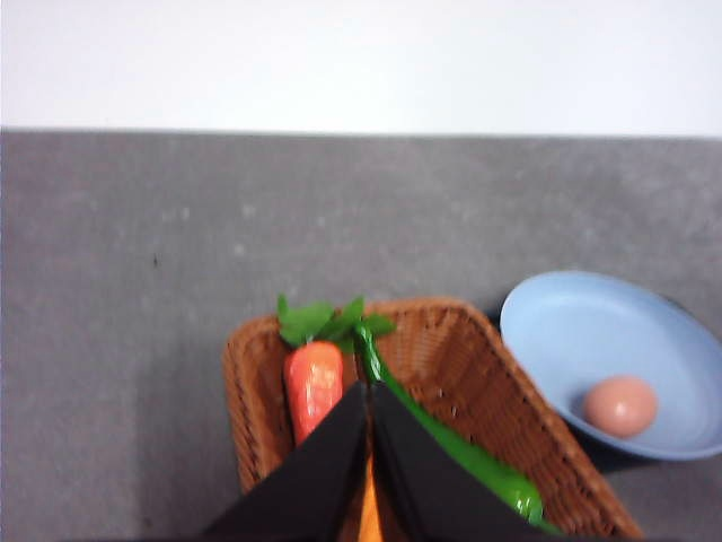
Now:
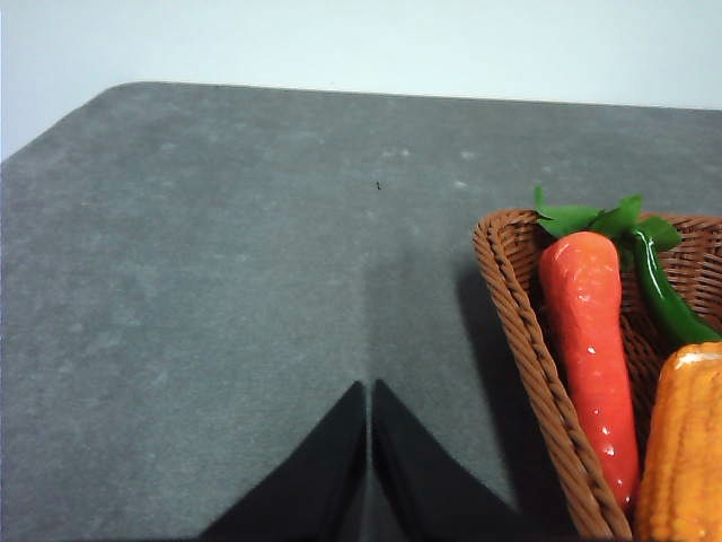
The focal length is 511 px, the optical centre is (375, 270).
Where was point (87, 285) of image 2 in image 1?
out of view
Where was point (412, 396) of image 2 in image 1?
[178, 512]
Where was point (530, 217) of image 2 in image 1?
[275, 325]
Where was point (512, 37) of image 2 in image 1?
[287, 78]
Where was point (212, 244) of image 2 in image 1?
out of view
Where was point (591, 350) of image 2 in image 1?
hidden
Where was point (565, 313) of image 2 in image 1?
[298, 423]
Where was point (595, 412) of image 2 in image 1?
hidden
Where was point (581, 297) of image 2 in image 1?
[308, 408]
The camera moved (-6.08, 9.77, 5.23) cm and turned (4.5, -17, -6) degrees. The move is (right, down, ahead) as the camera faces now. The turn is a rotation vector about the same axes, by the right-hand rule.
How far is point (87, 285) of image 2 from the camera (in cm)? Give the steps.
Same point in image 1: out of view, so can't triangulate
Depth by eye ≈ 33.7 cm
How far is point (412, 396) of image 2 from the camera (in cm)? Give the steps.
Same point in image 1: (178, 512)
Lens distortion: small
With the camera's turn undone = (178, 512) rotated by (-4.5, 17, 6) degrees = (309, 529)
Shift in y = 529 − 396 = 133 px
Pixels from centre = 529 − 270 = 259 px
Depth = (focal length × move down − pixels from centre × move ahead) / shift = (511 × 9.77 − 259 × 5.23) / 133 = (4992.47 − 1354.57) / 133 = 3637.9 / 133 = 27.4 cm
